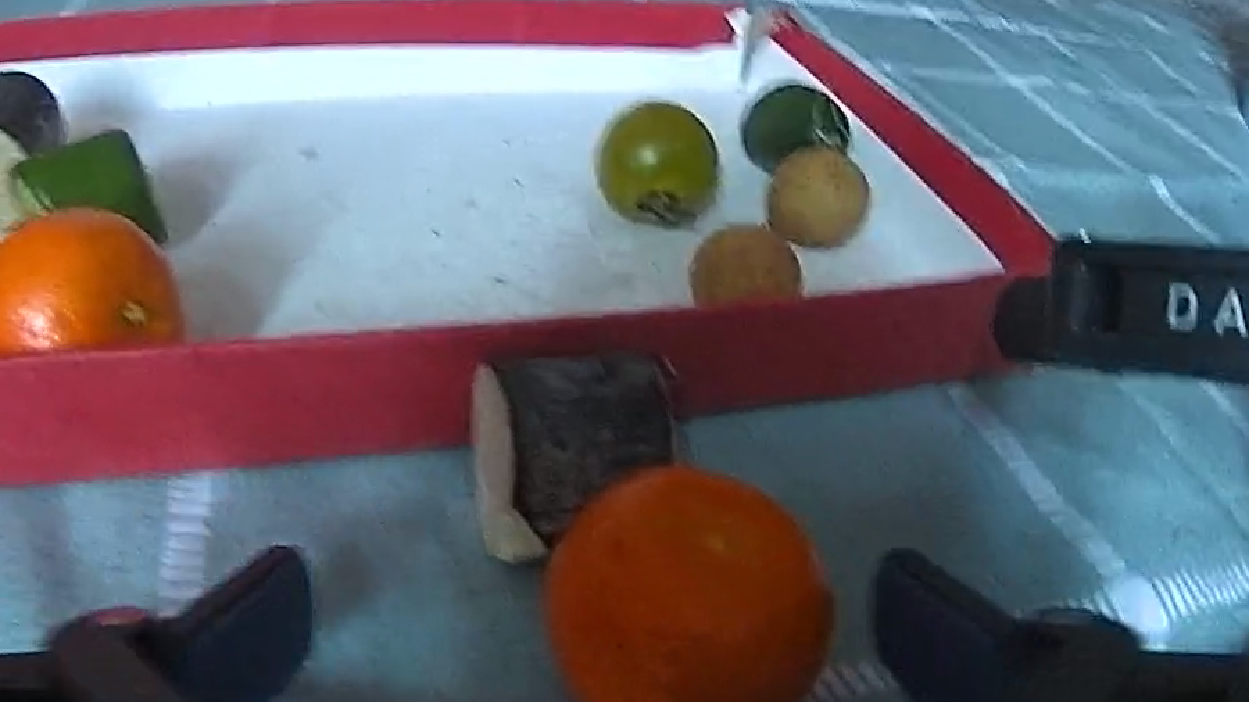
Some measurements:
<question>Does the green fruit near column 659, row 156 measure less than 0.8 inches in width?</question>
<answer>no</answer>
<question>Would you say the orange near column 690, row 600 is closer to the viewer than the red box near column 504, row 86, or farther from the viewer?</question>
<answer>closer</answer>
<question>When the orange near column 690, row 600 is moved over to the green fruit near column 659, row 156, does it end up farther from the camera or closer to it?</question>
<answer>farther</answer>
